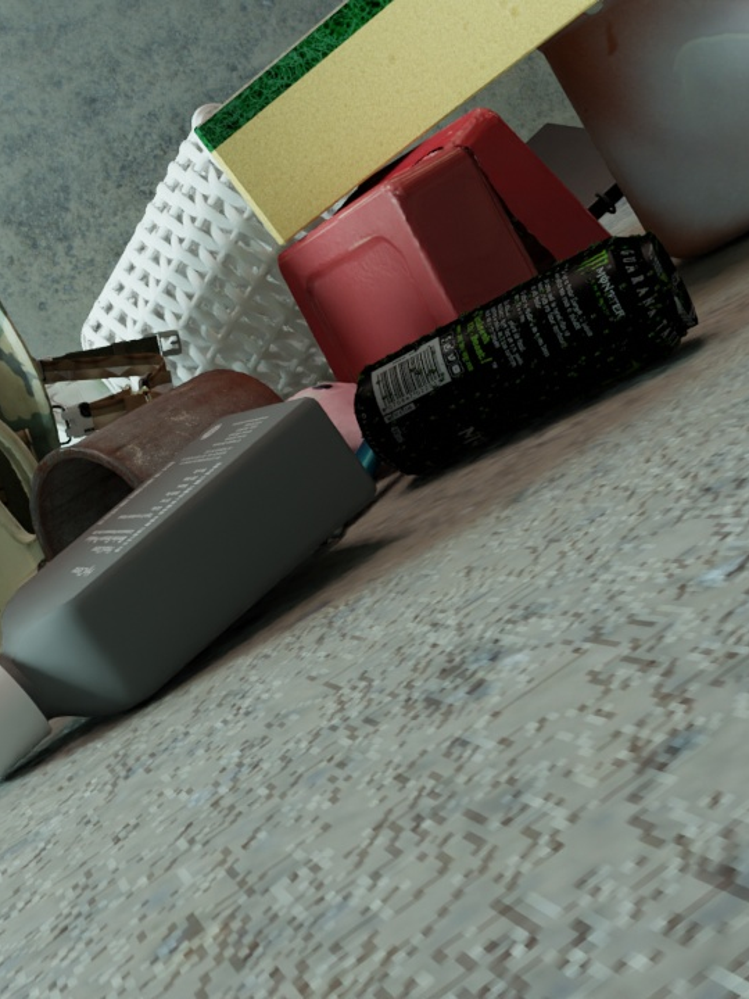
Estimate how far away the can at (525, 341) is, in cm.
52.5
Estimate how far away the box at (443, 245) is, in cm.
65.7
